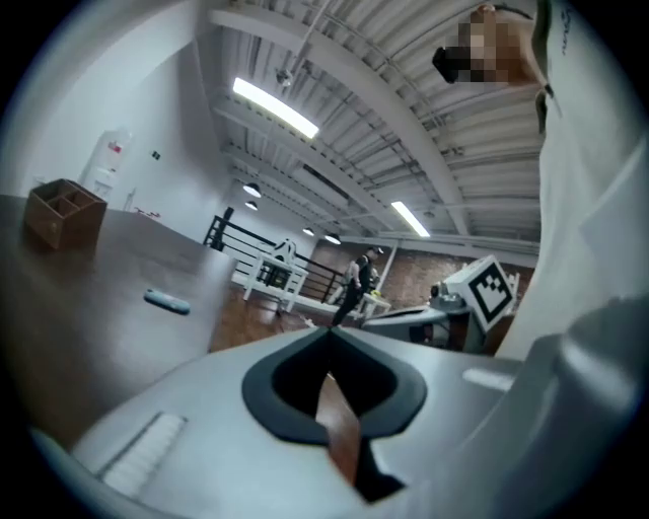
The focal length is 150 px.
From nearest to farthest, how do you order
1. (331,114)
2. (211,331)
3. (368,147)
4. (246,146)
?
1. (211,331)
2. (331,114)
3. (368,147)
4. (246,146)

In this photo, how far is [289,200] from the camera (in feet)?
16.10

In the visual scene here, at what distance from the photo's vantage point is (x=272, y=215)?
4.86 meters

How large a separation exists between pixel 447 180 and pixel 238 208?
5.38 m

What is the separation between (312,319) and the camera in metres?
2.44

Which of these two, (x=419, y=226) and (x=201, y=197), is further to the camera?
(x=201, y=197)

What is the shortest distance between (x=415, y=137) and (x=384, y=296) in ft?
11.26

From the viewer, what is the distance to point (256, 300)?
2176 millimetres

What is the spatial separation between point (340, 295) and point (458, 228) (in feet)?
7.94

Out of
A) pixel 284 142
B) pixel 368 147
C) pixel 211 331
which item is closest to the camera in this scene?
pixel 211 331

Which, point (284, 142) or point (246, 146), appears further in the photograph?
point (246, 146)

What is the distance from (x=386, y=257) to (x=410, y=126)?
3.33m

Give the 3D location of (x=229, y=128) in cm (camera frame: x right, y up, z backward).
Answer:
(-204.2, 278.4, -244.6)

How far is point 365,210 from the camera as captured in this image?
389.6cm

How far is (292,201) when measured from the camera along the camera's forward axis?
4927mm

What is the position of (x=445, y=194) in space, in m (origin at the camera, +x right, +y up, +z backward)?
(1.700, 0.854, -1.709)

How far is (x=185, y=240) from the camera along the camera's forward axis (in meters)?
0.69

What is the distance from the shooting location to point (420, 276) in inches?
124.72

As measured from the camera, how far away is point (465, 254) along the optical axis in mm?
2466

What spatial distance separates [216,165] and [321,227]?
372.4cm

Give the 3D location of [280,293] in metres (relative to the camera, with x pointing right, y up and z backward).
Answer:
(-0.809, -0.720, -2.779)

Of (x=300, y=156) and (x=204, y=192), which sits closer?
(x=300, y=156)

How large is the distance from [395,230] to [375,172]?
1.80 meters
